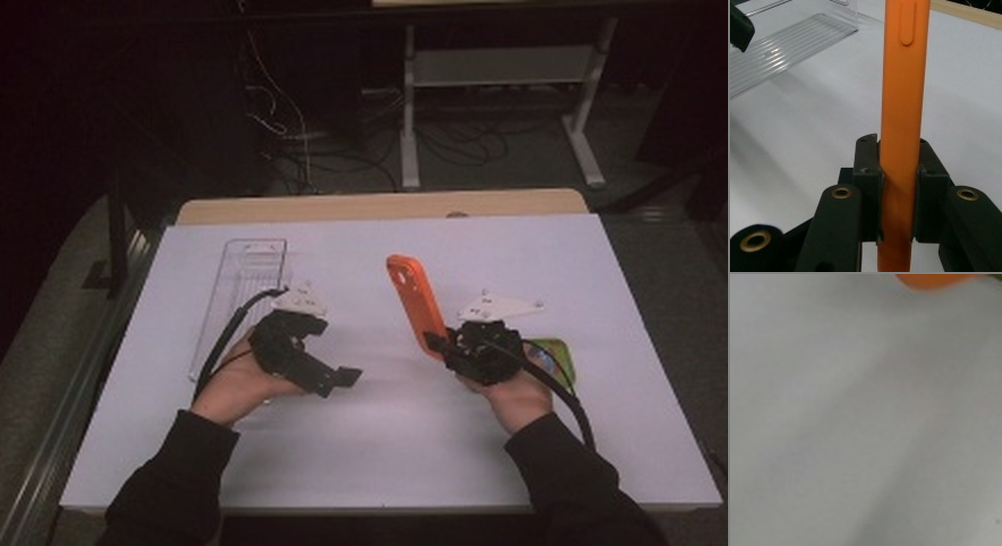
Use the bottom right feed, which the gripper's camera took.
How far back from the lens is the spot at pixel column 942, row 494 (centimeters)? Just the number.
19.0
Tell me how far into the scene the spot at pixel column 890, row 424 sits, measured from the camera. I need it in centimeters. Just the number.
20.2
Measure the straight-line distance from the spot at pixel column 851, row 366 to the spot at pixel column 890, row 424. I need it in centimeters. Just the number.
3.0
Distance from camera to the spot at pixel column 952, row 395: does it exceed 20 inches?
nope
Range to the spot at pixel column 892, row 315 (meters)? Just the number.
0.230
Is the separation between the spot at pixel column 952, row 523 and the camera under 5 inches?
nope
